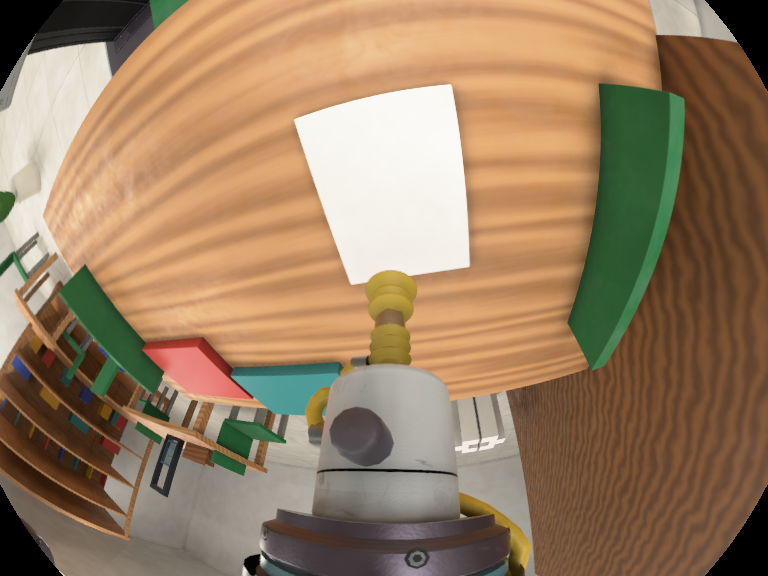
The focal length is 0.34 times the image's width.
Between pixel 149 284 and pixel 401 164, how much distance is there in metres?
0.521

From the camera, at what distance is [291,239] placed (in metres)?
0.314

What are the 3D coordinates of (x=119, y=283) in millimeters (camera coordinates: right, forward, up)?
(-609, 376, 10)

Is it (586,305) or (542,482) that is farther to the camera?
(542,482)

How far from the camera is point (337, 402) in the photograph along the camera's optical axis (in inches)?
2.61

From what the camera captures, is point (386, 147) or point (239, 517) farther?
point (239, 517)

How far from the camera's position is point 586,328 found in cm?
33.0

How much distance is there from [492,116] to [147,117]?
0.429 metres

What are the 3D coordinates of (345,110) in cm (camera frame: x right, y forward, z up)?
(-3.7, 21.0, 17.2)

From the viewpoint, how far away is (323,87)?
19.9 centimetres

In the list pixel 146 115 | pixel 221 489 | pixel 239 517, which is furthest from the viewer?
pixel 221 489

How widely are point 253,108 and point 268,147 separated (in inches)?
1.97

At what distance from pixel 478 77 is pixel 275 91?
0.206 m

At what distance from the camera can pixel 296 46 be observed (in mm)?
167

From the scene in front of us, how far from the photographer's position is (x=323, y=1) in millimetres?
135

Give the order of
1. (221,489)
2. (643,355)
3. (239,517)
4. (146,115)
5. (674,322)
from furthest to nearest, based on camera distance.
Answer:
(221,489), (239,517), (643,355), (674,322), (146,115)

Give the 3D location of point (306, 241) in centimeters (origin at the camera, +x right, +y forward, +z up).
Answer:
(-9.8, 31.6, 5.9)

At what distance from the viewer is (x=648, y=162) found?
0.138m

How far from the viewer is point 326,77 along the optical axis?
192 mm

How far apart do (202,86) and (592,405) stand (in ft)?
3.164

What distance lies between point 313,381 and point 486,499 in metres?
4.993

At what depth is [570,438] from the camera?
57.4 centimetres

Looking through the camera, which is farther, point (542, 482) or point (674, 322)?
point (542, 482)
